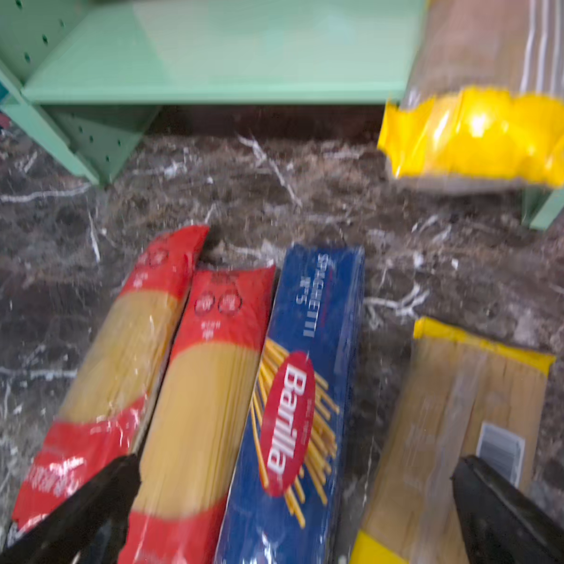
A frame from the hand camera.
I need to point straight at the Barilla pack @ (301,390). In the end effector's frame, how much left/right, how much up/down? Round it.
It's 1cm to the right and 6cm down.

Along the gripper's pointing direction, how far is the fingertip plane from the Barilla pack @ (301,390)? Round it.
Around 10cm to go.

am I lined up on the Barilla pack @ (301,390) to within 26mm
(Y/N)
N

